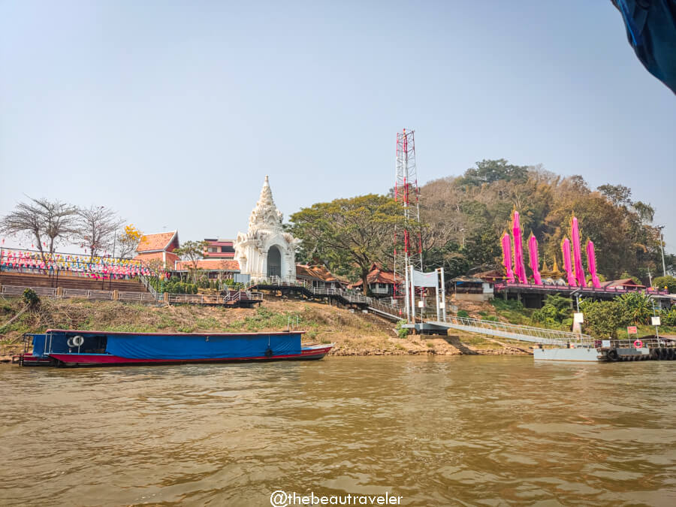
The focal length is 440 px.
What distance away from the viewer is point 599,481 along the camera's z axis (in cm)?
548

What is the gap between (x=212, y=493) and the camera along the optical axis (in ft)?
16.6

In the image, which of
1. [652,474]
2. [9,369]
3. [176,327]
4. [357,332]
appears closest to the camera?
[652,474]

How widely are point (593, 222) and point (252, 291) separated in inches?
2156

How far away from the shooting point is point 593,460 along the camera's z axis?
632 cm

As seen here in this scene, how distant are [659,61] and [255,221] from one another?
131 ft

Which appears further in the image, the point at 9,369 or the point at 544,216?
the point at 544,216

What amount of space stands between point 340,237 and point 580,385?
29415 millimetres

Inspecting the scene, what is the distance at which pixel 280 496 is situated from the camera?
16.7 feet

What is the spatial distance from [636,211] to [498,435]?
82198 mm

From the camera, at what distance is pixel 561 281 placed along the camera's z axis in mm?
53531

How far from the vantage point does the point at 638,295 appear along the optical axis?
144 ft

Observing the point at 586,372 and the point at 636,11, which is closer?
the point at 636,11

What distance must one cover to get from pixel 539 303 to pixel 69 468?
52.2 meters

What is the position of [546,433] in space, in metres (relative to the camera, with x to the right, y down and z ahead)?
(3.80, 3.29, 7.95)

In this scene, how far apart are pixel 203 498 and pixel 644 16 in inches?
247

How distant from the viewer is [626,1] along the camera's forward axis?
351cm

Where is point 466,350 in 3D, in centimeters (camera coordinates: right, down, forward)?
(909, 688, 3097)

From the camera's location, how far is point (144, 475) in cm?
567

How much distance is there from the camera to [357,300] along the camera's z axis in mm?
38625

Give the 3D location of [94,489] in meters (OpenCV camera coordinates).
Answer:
(-2.90, 2.81, 5.20)

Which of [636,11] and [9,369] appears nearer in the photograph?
[636,11]

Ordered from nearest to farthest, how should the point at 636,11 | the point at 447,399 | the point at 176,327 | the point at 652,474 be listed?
the point at 636,11 < the point at 652,474 < the point at 447,399 < the point at 176,327
